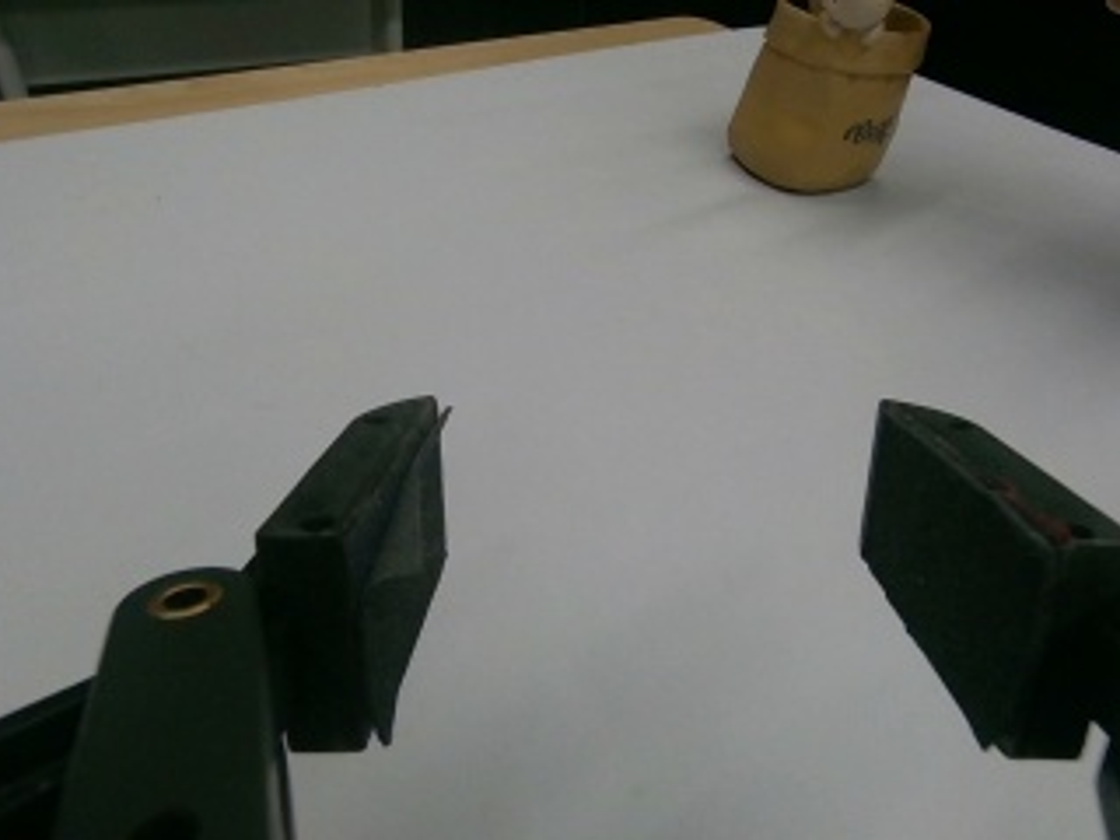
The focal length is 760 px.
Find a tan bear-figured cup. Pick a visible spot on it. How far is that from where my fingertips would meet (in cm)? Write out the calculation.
Where the fingertips would meet: at (646, 471), depth ~ 11.4 cm
Tan bear-figured cup: at (813, 117), depth ~ 36.0 cm
Ahead = object depth - fingertip depth = 36.0 - 11.4 = 24.6 cm
Right of the fingertips ~ 10.1 cm
Down from the fingertips ~ -15.2 cm
Total distance = sqrt(ahead**2 + right**2 + down**2) = sqrt(24.6**2 + 10.1**2 + (-15.2)**2) = 30.6 cm
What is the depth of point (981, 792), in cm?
17.0
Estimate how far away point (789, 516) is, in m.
0.225
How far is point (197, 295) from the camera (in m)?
0.266
